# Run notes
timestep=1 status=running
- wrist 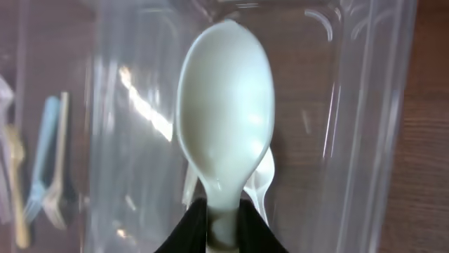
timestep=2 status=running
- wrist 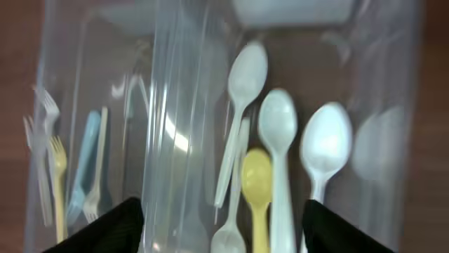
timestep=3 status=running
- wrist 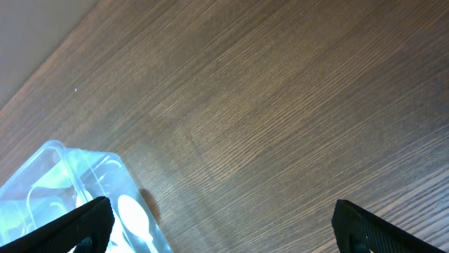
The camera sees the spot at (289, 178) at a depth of 0.266 meters.
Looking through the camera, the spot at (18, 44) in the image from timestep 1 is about 0.294 meters away.
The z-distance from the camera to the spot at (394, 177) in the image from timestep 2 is 0.183 meters.
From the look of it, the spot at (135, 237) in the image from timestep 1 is 0.239 meters from the camera.
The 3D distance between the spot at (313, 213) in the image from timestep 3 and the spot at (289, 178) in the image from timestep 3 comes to 0.046 meters.
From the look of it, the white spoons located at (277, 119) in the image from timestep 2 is 0.211 meters from the camera.
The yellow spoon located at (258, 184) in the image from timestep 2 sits 0.210 meters from the camera.
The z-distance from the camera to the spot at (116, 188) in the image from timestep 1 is 0.246 meters.
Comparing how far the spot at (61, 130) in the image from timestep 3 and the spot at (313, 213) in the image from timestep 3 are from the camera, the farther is the spot at (61, 130) in the image from timestep 3.
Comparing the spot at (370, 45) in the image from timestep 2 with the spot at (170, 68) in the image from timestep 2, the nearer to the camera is the spot at (370, 45) in the image from timestep 2.
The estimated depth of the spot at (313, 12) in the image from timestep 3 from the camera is 0.282 meters.
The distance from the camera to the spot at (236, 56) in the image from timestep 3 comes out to 0.308 meters.
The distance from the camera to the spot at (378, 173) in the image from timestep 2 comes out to 0.187 meters.
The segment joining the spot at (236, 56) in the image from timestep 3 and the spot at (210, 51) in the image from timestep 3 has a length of 0.041 meters.
